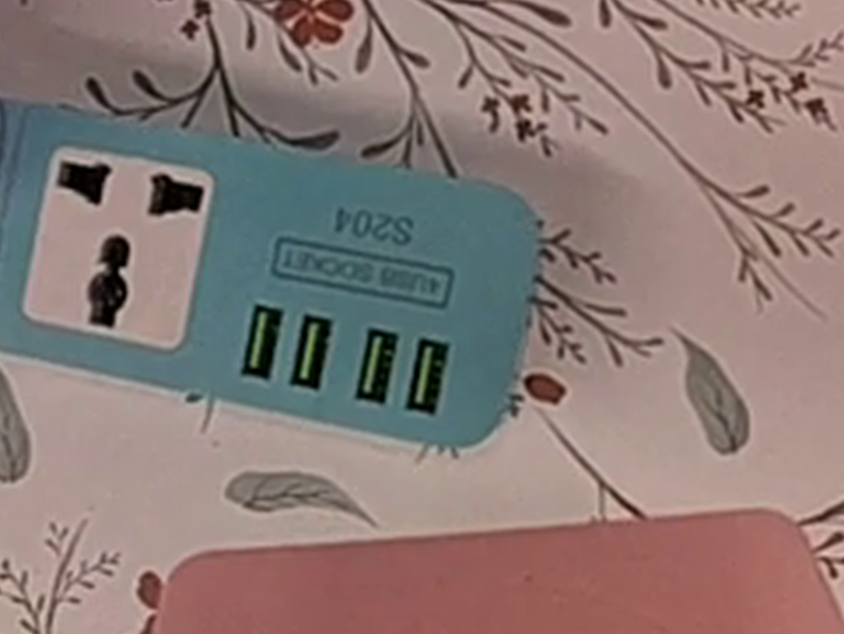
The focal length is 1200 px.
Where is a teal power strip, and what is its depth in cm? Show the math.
Pixel: (302, 285)
Edges: (134, 378), (186, 135)
Size in pixels = √((186 − 134)² + (378 − 135)²) = 249 px
Real size ≈ 4.7 cm
Distance from the camera = focal length × real size / size in pixels = 1200 × 4.7 / 249 = 22.7 cm
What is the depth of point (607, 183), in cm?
24.2
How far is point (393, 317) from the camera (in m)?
0.215
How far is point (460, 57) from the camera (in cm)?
24.0
